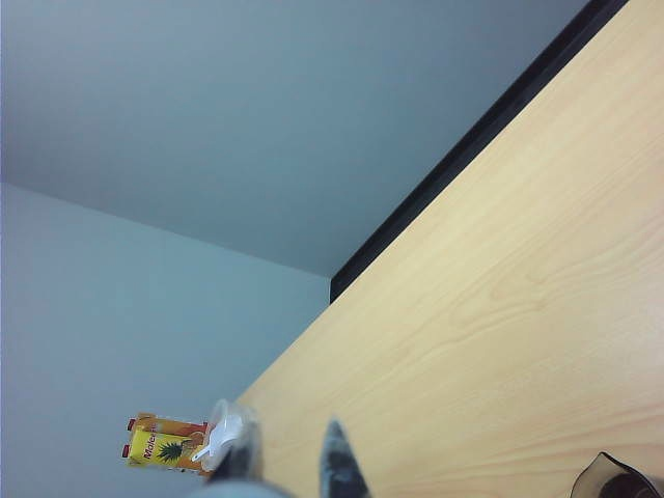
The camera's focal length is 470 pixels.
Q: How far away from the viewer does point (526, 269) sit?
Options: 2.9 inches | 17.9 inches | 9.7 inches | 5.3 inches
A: 17.9 inches
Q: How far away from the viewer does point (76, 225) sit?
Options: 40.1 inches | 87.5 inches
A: 87.5 inches
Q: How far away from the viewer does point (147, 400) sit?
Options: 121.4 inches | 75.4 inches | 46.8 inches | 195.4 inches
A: 75.4 inches
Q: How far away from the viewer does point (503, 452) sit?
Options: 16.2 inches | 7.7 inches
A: 16.2 inches
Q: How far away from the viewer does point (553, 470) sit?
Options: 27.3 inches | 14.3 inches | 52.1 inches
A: 14.3 inches
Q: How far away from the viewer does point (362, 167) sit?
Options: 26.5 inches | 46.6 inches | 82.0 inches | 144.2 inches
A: 82.0 inches
